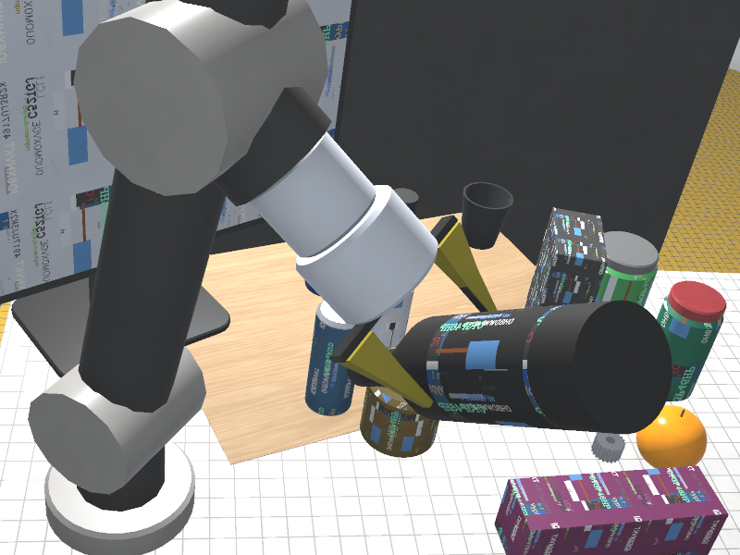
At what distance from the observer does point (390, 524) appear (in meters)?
1.001

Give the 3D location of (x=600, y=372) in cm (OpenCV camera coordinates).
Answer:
(12.9, 5.3, 55.5)

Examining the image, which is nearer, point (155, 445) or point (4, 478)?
point (155, 445)

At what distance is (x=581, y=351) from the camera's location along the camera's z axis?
0.549m

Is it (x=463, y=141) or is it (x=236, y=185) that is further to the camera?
(x=463, y=141)

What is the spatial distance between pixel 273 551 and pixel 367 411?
18.5 cm

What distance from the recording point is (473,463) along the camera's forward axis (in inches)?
42.69

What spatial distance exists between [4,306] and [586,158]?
126.4 cm

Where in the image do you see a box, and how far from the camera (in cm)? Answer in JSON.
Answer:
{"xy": [611, 513], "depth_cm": 96.0}

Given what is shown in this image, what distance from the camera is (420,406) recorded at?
697 millimetres

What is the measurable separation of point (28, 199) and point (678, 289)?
0.731 meters

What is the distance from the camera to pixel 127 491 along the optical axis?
0.912 meters

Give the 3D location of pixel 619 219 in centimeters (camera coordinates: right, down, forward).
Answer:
(44.8, -10.4, 178.8)

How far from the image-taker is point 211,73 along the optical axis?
21.23 inches

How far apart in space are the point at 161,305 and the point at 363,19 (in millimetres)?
852

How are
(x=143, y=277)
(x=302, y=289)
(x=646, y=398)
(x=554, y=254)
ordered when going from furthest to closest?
(x=302, y=289) → (x=554, y=254) → (x=143, y=277) → (x=646, y=398)

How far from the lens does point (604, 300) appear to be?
1295 mm

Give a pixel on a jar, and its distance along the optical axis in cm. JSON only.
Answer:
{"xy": [690, 331], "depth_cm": 114.4}

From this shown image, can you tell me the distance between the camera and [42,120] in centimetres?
98.2
